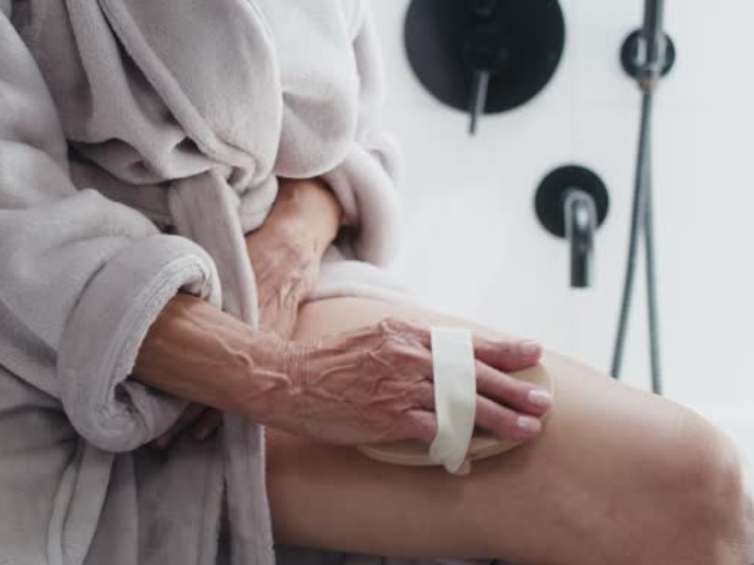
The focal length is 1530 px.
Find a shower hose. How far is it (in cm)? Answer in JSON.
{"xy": [632, 259], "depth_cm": 153.3}
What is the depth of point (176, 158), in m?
0.977
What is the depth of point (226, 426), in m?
0.973
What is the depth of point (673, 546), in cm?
90.9
